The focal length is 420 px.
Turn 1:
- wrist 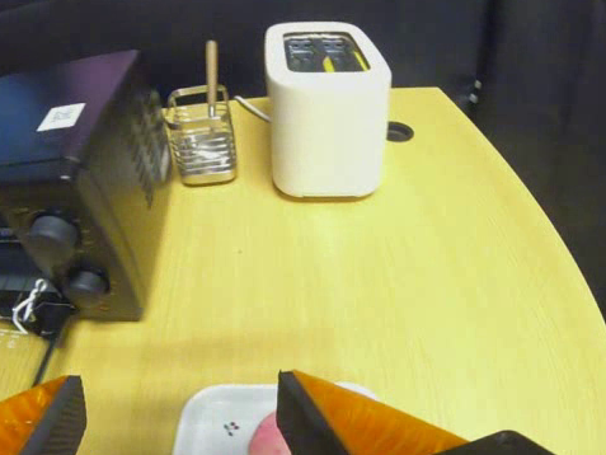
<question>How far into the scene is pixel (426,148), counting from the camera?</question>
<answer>Maybe 548 millimetres.</answer>
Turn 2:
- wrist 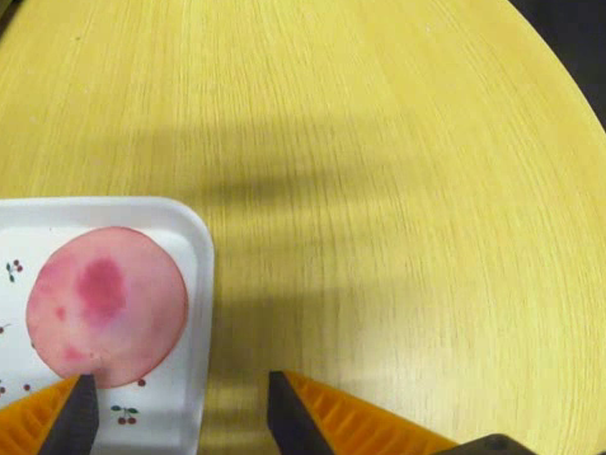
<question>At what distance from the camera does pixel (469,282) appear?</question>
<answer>Maybe 187 millimetres.</answer>
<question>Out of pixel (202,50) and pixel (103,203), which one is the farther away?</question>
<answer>Pixel (202,50).</answer>
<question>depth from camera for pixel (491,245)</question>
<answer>193 millimetres.</answer>
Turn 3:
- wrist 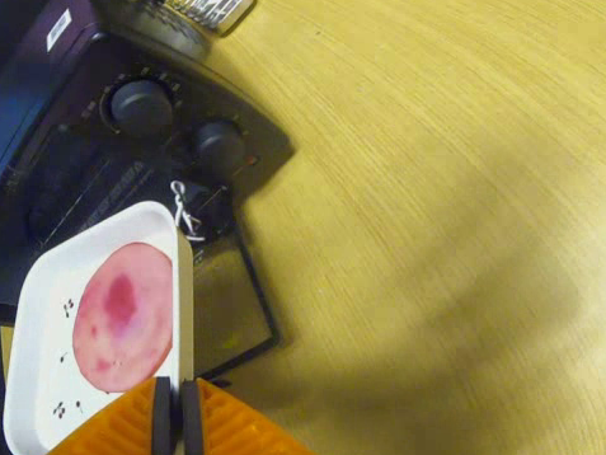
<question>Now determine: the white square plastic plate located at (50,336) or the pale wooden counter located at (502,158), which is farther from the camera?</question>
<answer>The pale wooden counter is farther.</answer>
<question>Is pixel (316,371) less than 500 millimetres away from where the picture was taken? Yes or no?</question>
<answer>Yes</answer>
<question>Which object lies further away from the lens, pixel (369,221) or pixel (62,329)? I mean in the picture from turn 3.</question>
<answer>Pixel (369,221), by depth.</answer>
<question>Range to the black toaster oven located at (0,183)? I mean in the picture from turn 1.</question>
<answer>I'd say 210 millimetres.</answer>
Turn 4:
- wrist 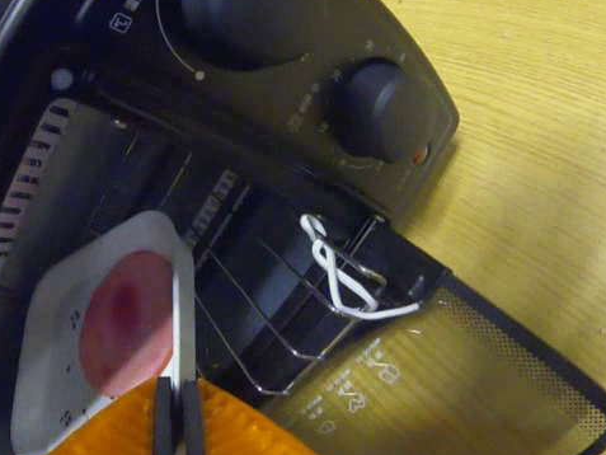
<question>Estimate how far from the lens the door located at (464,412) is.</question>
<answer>165 millimetres.</answer>
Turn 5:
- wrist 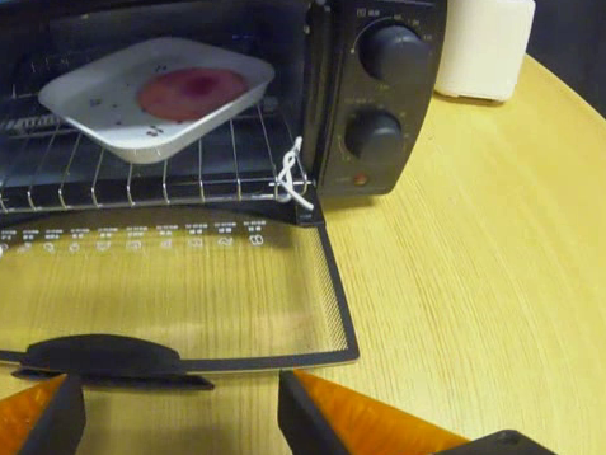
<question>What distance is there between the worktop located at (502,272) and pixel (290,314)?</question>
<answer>Looks like 171 millimetres.</answer>
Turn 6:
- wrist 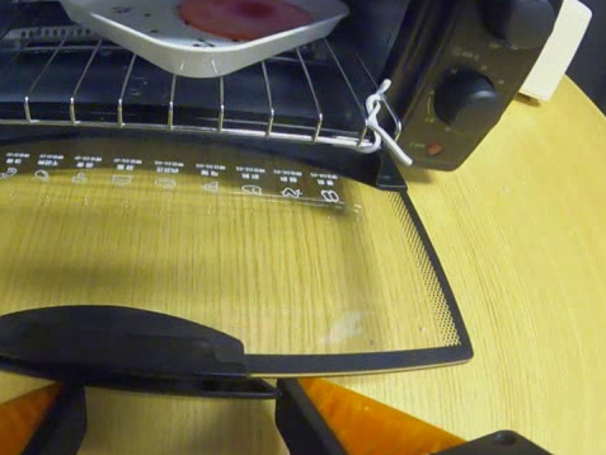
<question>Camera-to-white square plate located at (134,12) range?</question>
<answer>It's roughly 183 millimetres from the lens.</answer>
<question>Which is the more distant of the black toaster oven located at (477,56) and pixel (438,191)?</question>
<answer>It would be pixel (438,191).</answer>
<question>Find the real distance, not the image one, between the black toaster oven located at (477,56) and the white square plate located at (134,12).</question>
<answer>Estimated: 182 millimetres.</answer>
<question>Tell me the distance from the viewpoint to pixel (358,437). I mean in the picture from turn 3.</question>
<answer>I'd say 259 millimetres.</answer>
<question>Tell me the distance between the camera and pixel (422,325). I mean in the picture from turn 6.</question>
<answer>Approximately 214 millimetres.</answer>
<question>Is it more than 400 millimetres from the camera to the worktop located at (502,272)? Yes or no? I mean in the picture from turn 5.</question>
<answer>No</answer>
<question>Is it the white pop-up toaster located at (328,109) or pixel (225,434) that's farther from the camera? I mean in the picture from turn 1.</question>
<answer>My answer is the white pop-up toaster located at (328,109).</answer>
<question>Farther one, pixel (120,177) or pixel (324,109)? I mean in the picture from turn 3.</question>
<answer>I think pixel (324,109).</answer>
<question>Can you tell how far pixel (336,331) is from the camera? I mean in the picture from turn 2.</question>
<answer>Estimated at 179 millimetres.</answer>
